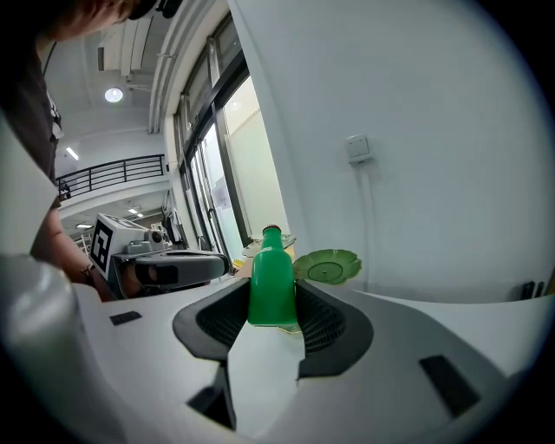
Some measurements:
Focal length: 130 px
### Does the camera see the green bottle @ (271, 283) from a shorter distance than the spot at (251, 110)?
Yes.

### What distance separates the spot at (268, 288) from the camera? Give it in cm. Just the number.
9

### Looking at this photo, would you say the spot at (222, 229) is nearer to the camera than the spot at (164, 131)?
Yes.

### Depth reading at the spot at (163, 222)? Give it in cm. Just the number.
326

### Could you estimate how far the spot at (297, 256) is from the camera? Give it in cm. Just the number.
67

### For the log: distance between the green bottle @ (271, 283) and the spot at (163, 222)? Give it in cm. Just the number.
460

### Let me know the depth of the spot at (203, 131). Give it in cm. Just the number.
172

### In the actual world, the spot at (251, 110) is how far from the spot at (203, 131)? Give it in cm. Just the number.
118

